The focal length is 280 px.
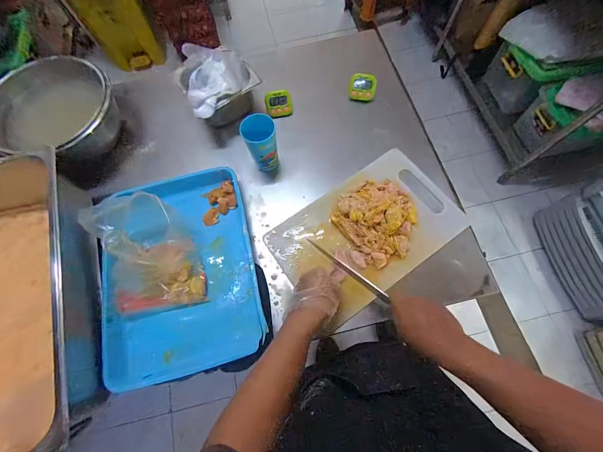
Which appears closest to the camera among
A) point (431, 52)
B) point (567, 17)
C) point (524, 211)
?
point (567, 17)

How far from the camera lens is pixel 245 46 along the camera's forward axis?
79.89 inches

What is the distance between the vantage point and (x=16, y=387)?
0.527 meters

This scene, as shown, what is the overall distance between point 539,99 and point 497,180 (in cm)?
41.1

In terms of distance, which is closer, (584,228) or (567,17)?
(567,17)

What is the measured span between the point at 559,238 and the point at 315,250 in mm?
1299

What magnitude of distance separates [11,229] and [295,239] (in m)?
0.628

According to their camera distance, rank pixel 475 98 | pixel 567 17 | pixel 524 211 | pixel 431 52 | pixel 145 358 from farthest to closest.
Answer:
pixel 431 52 → pixel 475 98 → pixel 524 211 → pixel 567 17 → pixel 145 358

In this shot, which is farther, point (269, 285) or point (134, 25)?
point (134, 25)

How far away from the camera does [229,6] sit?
1859 mm

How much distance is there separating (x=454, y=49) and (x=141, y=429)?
83.26 inches

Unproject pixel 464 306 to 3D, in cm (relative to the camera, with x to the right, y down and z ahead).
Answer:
(78.3, 38.4, 132.6)

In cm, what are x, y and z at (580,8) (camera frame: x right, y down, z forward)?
(99.9, -77.8, 99.2)

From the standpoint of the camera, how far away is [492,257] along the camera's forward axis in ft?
4.919

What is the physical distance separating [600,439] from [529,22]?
5.033 feet

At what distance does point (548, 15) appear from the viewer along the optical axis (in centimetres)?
109.3

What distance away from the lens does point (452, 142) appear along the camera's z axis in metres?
1.636

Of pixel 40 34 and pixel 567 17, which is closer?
pixel 567 17

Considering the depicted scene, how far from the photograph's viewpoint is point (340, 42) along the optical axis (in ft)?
3.027

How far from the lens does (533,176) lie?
4.382ft

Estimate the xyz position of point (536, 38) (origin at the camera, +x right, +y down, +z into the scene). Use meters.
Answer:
(0.986, -0.786, 1.162)

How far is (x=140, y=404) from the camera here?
0.567 metres

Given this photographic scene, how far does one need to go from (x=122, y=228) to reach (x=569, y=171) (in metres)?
1.663
